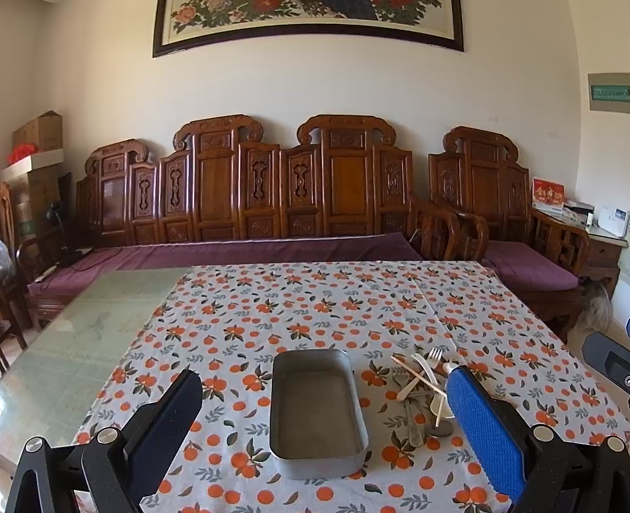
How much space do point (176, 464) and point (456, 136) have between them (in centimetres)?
181.8

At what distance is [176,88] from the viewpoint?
1.435 metres

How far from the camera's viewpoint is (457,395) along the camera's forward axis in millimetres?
96

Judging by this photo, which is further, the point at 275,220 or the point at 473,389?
the point at 275,220

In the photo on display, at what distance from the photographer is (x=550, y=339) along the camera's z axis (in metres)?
0.535

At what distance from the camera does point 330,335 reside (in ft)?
1.994

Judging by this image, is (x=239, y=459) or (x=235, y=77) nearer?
(x=239, y=459)

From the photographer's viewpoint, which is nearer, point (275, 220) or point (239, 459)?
point (239, 459)

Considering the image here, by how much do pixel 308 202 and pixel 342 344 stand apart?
3.570 ft

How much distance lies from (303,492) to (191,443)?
0.177 metres

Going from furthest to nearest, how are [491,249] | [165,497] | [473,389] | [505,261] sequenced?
[491,249], [505,261], [165,497], [473,389]

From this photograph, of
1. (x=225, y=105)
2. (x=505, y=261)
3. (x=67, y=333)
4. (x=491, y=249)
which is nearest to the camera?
(x=67, y=333)

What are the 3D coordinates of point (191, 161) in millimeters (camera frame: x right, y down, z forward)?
(-686, -538, 1534)

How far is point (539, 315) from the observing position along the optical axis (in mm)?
1073

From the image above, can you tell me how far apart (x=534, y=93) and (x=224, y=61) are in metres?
1.916

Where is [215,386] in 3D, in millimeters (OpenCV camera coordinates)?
(-172, 219, 466)

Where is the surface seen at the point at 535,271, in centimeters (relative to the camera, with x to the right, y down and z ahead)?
(98.0, 4.3, 108.9)

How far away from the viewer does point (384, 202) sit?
155.9 centimetres

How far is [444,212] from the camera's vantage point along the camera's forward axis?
1087 mm

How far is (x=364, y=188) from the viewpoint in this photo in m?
1.550

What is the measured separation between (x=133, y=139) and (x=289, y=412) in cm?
180.7

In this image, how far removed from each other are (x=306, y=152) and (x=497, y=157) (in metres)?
1.117

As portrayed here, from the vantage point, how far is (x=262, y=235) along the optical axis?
158.8 cm
